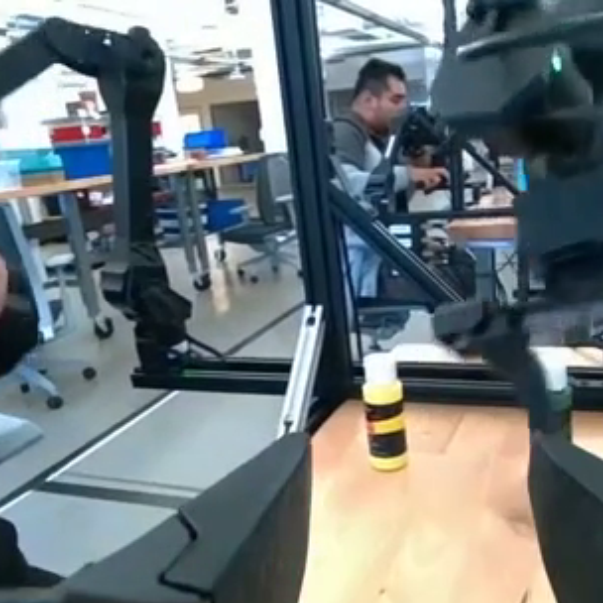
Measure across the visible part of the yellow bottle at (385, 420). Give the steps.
Actual size ≈ 10.2 cm
Opposite edges: (381, 353), (388, 470)
Apparent size = √((388 − 381)² + (470 − 353)²) = 117 px
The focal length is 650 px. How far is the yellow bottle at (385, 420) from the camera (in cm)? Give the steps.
Distance from the camera = focal length × actual size ÷ apparent size = 650 × 10.2 ÷ 117 = 56.7 cm
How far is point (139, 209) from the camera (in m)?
0.724
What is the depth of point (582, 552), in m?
0.087
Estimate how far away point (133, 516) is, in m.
2.077
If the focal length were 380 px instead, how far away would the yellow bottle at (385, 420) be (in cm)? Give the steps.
Distance from the camera = focal length × actual size ÷ apparent size = 380 × 10.2 ÷ 117 = 33.1 cm
